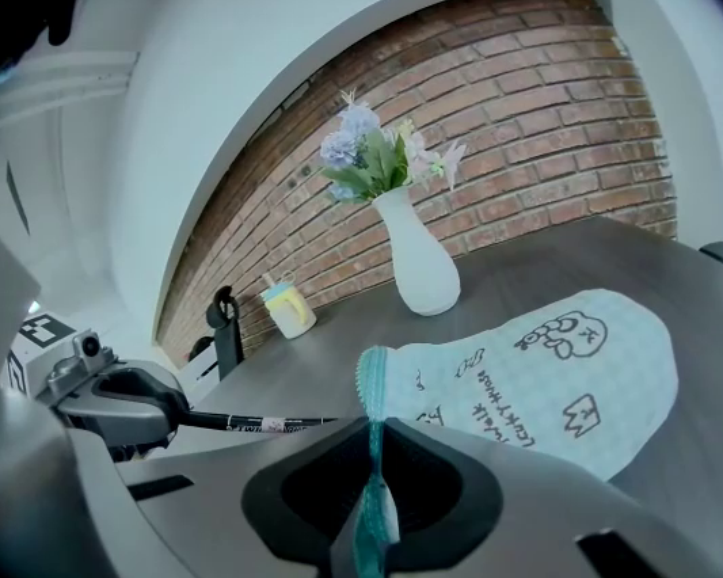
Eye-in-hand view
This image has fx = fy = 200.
Operator: How far from the camera would you say pixel [379, 305] is?
Robot: about 50.1 cm
Operator: What is the distance between the camera and pixel [433, 200]?
Robot: about 52.5 cm
Operator: How far do you reckon pixel [295, 358] is from pixel [433, 200]?
Robot: about 54.3 cm
Operator: the depth at pixel [509, 196]?
Robot: about 43.9 cm
Operator: In this picture, how far from the camera is pixel [246, 305]?
Robot: about 105.7 cm
Operator: Which has more distance from the camera: pixel [232, 270] or pixel [295, 358]?
Robot: pixel [232, 270]
Operator: Say the depth of pixel [280, 280].
Robot: about 87.2 cm
Operator: how far away is pixel [509, 196] from pixel [280, 280]
Robot: about 87.0 cm
